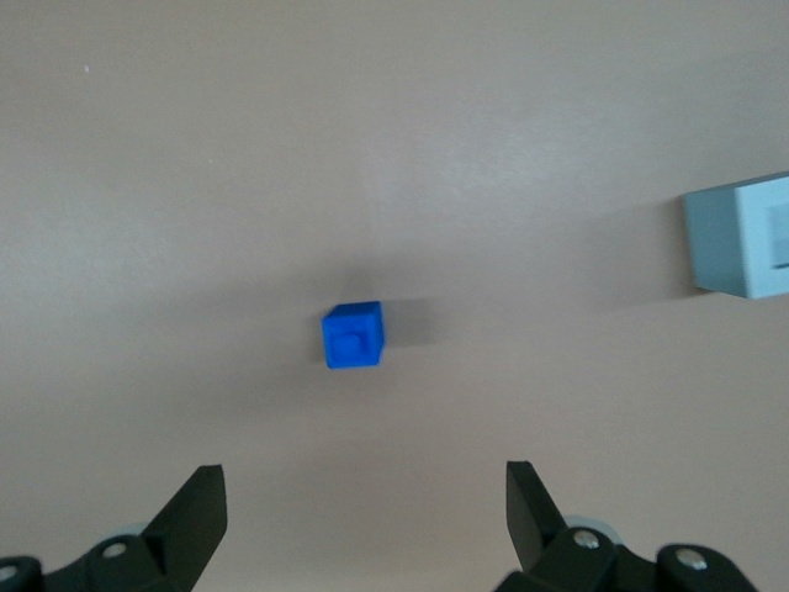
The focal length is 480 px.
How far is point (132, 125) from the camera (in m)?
0.459
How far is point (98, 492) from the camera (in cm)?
52.4
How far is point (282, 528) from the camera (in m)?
0.519
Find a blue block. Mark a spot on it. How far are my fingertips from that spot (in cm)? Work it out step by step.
Where the fingertips would meet: pixel (370, 460), depth ≈ 15.5 cm
Blue block: pixel (737, 221), depth ≈ 37.3 cm
Forward = object depth − fingertip depth = 37.3 − 15.5 = 21.8 cm
Right of the fingertips ≈ 27.8 cm
Down from the fingertips ≈ -11.3 cm
Total distance = √(forward² + right² + down²) = √(21.8² + 27.8² + (-11.3)²) = 37.1 cm
